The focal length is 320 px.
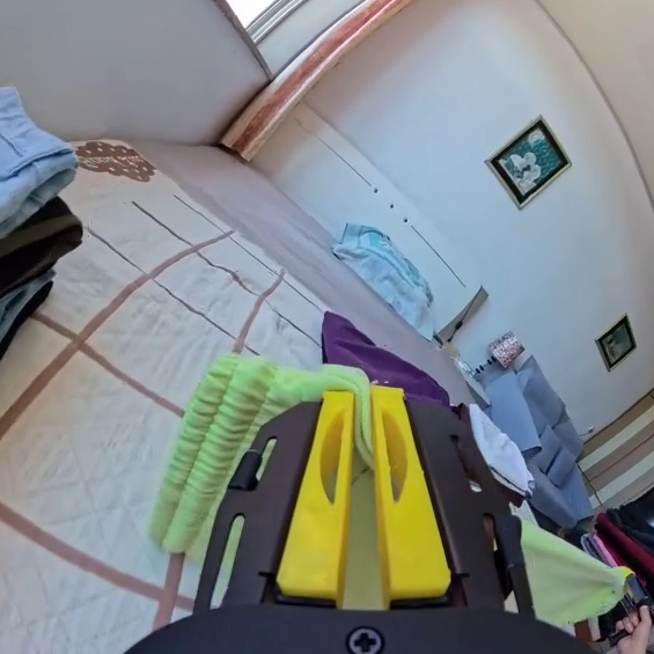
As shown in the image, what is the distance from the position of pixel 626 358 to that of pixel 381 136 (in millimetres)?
3663

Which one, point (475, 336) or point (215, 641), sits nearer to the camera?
point (215, 641)

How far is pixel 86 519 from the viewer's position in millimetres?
198

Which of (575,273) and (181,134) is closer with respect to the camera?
(181,134)

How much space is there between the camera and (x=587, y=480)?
321.9 cm

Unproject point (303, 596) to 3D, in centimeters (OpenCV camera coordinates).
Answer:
(-0.6, 5.5, 5.2)

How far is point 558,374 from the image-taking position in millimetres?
2973

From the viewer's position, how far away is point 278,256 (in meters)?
1.095

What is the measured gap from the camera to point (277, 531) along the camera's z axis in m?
0.065

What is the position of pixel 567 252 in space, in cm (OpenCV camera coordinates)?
(212.3, -77.2, 242.5)

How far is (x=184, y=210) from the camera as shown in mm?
814

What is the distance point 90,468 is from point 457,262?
267.7 centimetres

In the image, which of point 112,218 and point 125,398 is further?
point 112,218

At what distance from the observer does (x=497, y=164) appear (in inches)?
85.53

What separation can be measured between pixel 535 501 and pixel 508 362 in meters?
1.376

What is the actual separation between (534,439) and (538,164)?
2.207 metres

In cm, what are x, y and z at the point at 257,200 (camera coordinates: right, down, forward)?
(-32.0, -58.7, 145.2)

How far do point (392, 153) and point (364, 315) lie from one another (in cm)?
149.2

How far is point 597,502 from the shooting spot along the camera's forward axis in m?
2.916

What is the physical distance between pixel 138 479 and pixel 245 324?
394mm

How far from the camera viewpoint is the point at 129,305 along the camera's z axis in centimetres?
43.6

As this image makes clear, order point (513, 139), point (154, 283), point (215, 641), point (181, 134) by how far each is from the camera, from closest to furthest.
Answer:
point (215, 641)
point (154, 283)
point (181, 134)
point (513, 139)

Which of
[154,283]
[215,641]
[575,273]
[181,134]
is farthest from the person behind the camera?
[575,273]
